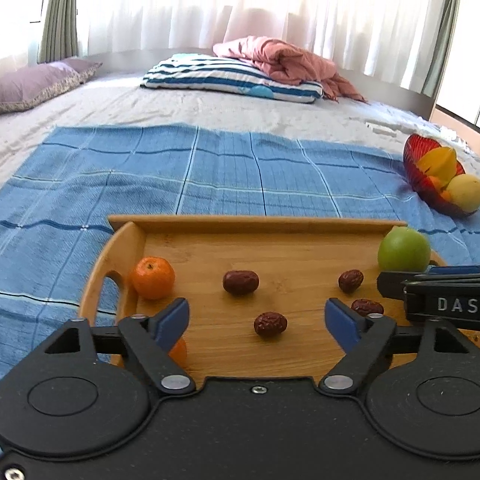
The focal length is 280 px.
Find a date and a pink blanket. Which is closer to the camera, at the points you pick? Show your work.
Date: pixel (269, 324), depth ≈ 20.5 cm
Pink blanket: pixel (282, 60), depth ≈ 89.5 cm
Depths: 20.5 < 89.5
Answer: date
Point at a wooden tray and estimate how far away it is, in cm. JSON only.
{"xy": [260, 225], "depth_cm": 30.3}
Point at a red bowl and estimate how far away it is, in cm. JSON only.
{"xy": [415, 168], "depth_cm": 46.7}
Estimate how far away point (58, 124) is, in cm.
55.4
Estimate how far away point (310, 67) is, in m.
0.929
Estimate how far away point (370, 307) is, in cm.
22.7
